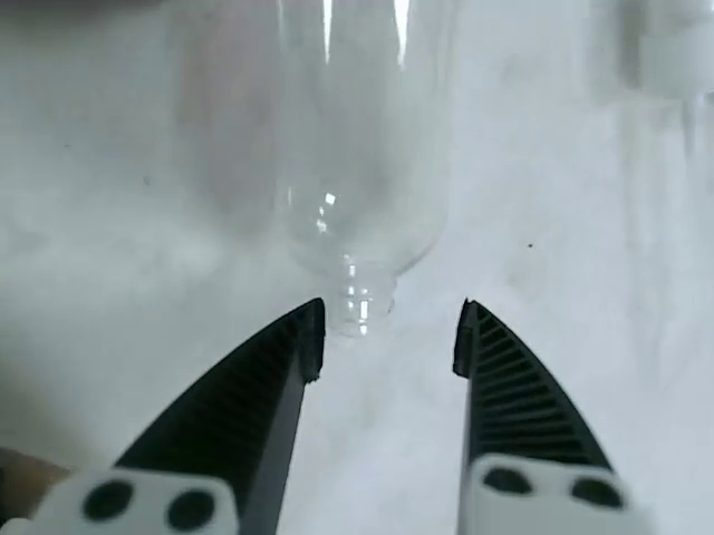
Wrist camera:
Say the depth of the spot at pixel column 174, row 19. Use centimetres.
~14.1 centimetres
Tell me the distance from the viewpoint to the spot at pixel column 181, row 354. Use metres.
~0.166 metres
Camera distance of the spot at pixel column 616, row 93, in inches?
~6.8 inches
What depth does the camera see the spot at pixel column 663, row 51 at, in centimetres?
~16.5 centimetres
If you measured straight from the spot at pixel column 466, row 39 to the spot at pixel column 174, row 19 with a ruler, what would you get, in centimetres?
~8.7 centimetres
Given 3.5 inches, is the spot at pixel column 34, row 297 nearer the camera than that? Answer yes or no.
no
